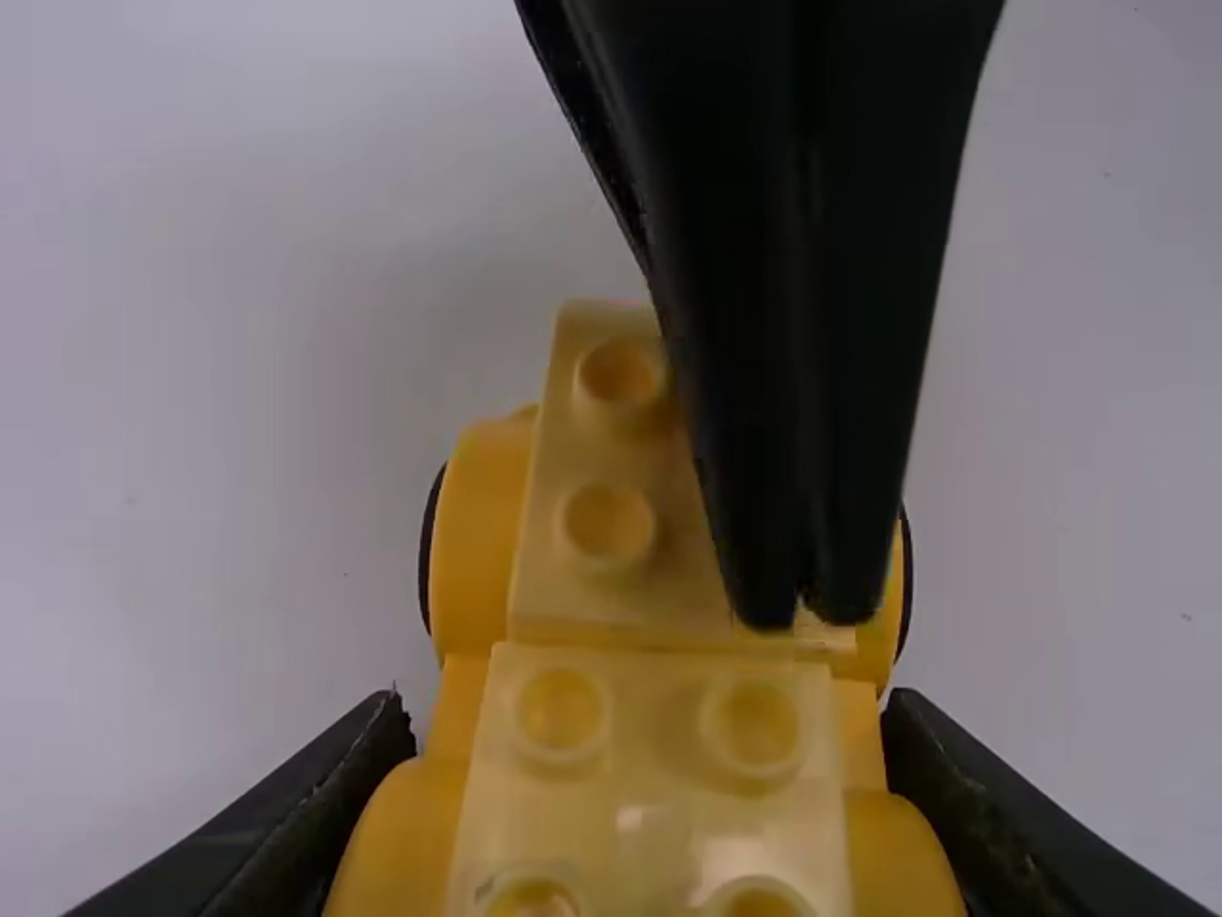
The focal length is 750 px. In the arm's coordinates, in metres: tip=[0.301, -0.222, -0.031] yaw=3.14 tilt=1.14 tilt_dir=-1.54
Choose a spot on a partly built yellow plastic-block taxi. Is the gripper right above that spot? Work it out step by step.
Partly built yellow plastic-block taxi: pixel (659, 841)
Where the gripper would land: (631, 736)
Error right in the image ~ 0.004 m
Error up in the image ~ -0.019 m
Image right, in the arm's axes = (cos(yaw), sin(yaw)) = (cos(3.14), sin(3.14)) = (-1.000, 0.002)
Image up, in the arm's axes = (-sin(yaw), cos(yaw)) = (-0.002, -1.000)
Move = error right * image right + error up * image up = 0.004 * (-1.000, 0.002) + (-0.019) * (-0.002, -1.000) = (-0.004, 0.019) m
New position = tip + move = (0.301, -0.222) + (-0.004, 0.019) = (0.297, -0.203) m
Length of the move = sqrt((-0.004)**2 + 0.019**2) = 0.019 m
Lined up (within 0.02 m)? 0.019 < 0.02, so yes
